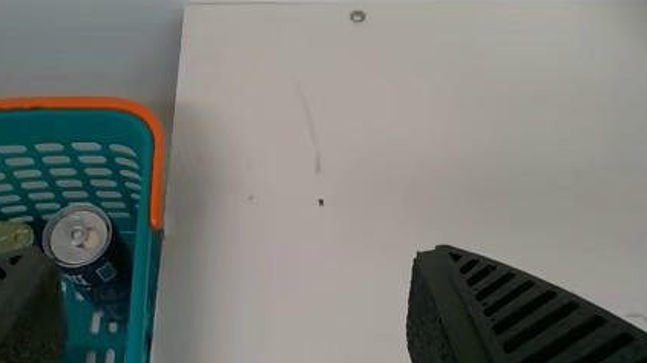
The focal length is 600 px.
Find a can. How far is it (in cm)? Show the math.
Position in the image: (83, 241)
Opposite edges: (71, 282), (123, 241)
Size in pixels = sqrt((123 - 71)**2 + (282 - 241)**2) = 66 px
Actual size ~ 5.1 cm
Depth = focal length * actual size / size in pixels = 600 * 5.1 / 66 = 46.4 cm
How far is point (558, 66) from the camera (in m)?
0.550
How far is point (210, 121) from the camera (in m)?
0.534
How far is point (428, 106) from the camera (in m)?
0.534
